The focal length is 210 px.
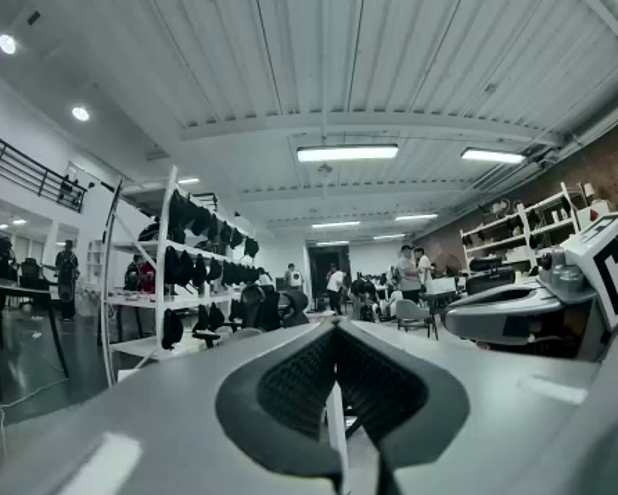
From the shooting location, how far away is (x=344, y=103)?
1.946 m

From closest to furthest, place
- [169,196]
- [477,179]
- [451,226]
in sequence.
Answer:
[169,196]
[477,179]
[451,226]

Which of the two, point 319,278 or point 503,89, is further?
point 319,278

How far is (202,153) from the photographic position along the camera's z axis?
8.881 ft

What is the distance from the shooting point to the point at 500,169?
9.881ft

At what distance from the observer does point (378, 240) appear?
550.6 cm

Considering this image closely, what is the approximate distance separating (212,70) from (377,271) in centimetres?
533.7

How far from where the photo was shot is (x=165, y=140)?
6.633ft

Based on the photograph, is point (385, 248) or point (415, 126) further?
point (385, 248)

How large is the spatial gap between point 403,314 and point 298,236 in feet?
11.305

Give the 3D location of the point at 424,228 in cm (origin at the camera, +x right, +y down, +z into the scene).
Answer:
(319.5, -48.7, 522.9)

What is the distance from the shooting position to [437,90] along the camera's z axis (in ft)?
5.412

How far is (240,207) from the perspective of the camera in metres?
4.624

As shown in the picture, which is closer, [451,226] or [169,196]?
[169,196]

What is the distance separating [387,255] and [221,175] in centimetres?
446.9

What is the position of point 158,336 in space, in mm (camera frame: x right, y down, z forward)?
(-970, 588, 1191)

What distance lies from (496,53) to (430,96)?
0.872 m

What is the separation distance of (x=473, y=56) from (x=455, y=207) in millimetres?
4523

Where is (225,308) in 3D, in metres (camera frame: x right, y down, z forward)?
(-0.937, 0.689, 2.286)

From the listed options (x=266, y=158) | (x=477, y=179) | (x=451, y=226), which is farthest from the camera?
(x=451, y=226)

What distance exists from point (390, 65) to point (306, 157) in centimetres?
134.9

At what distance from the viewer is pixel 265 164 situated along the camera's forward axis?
3.194m

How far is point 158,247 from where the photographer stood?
1.297 meters
